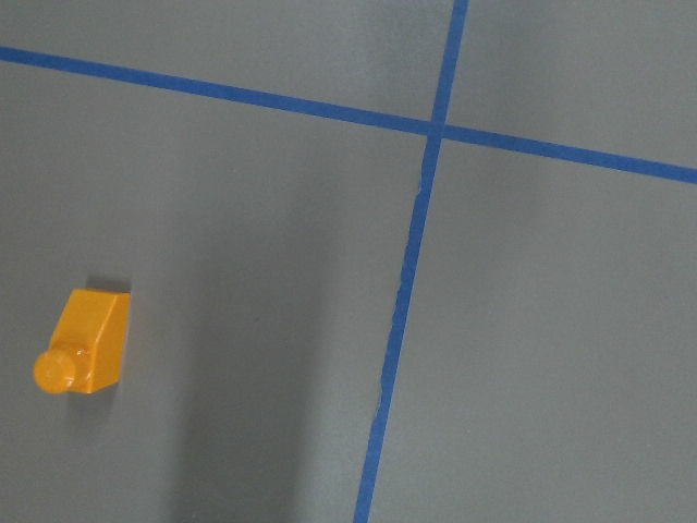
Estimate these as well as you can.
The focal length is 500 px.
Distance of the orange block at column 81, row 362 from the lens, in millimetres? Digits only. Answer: 316
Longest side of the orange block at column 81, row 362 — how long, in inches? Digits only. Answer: 2.6
